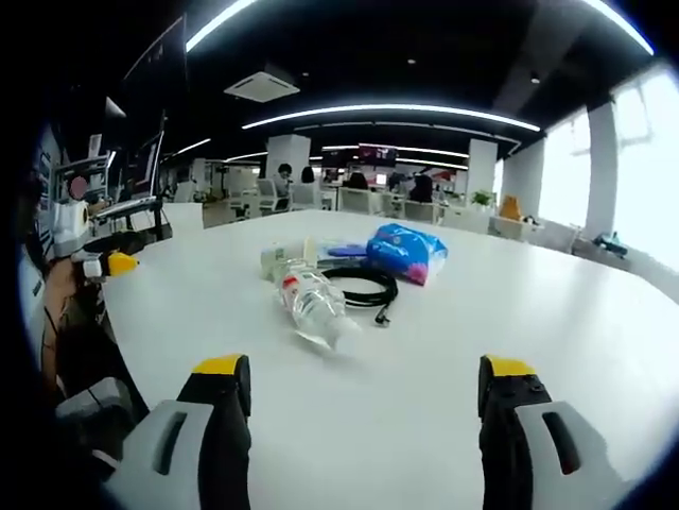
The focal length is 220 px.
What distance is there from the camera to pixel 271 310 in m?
0.282

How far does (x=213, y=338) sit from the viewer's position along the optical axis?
0.207 m

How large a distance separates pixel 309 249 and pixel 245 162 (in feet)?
21.320

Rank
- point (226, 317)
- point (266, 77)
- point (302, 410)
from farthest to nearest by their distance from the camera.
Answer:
point (266, 77)
point (226, 317)
point (302, 410)

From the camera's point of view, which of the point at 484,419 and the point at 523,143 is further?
the point at 523,143

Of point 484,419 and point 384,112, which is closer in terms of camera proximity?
point 484,419

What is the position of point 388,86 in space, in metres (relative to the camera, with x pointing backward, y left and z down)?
(-3.292, -0.506, -3.222)

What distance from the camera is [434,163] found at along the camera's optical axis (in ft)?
18.019

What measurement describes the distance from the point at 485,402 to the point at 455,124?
613.1 centimetres

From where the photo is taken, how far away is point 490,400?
0.221ft

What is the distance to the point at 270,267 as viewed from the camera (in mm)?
370

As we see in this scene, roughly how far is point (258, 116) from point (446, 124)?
186.52 inches

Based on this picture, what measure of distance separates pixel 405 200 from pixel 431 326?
290.9 cm

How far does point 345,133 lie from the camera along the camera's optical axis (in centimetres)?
567.9

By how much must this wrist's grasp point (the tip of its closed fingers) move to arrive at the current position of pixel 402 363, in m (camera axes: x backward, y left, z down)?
(-0.083, -0.031, 0.052)

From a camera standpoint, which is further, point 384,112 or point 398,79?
point 384,112

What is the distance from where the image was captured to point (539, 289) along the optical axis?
405 mm

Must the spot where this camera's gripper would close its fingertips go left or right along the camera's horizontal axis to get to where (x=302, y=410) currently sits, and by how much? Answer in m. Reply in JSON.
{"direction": "left", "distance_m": 0.058}

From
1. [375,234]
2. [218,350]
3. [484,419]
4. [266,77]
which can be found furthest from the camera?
[266,77]

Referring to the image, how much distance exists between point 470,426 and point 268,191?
14.659 ft

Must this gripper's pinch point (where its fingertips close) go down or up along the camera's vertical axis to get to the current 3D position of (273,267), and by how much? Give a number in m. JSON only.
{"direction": "up", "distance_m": 0.042}

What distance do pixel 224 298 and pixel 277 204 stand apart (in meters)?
3.978

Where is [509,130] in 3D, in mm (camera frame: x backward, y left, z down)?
(-3896, -3562, -3101)

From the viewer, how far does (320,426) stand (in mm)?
134

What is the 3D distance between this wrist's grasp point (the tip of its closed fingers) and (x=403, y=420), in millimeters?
78

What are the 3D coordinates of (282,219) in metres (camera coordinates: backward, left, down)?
(-0.978, 0.361, -0.181)

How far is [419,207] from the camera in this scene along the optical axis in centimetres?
290.4
